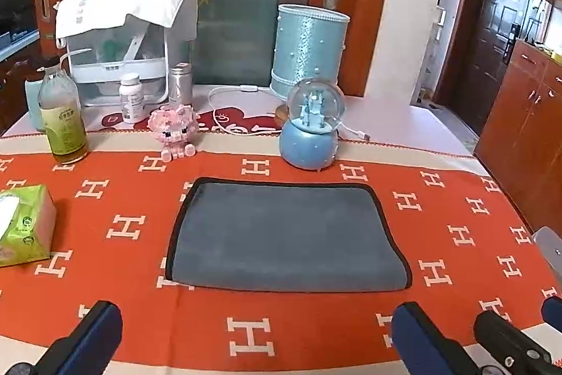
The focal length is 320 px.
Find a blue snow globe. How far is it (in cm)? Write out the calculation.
Location: (308, 138)
Edges: (287, 119), (337, 128)
Span in the image = √((337 - 287)² + (128 - 119)²) = 51 px
True span ≈ 8.4 cm
Distance from the camera = focal length · true span / span in the image = 320 · 8.4 / 51 = 52.7 cm
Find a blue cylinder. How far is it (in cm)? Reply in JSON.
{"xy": [308, 35], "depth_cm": 50.2}
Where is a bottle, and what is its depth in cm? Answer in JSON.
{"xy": [60, 105], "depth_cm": 43.8}
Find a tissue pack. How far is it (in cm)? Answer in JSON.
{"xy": [25, 242], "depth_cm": 32.5}
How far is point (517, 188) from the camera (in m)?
1.572
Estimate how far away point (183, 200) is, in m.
0.437
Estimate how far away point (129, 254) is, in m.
0.390
